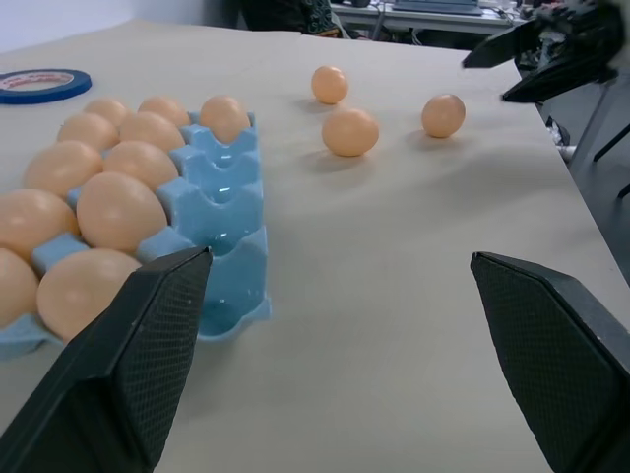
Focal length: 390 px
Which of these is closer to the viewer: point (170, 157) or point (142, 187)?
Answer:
point (142, 187)
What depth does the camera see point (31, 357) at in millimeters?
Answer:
169
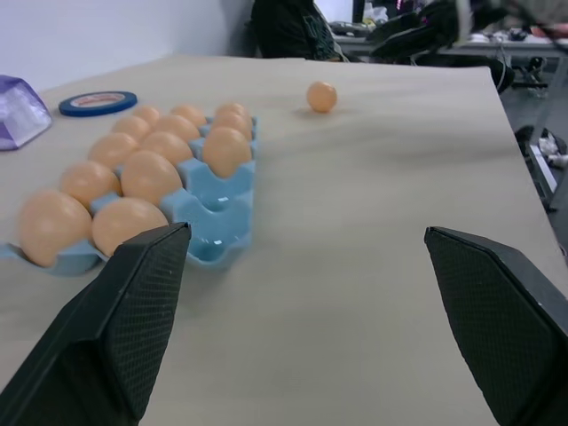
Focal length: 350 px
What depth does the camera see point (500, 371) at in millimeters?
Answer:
68
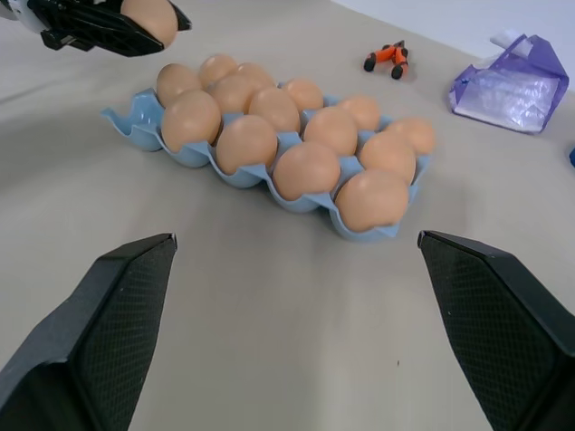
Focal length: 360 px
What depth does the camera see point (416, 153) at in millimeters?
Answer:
291
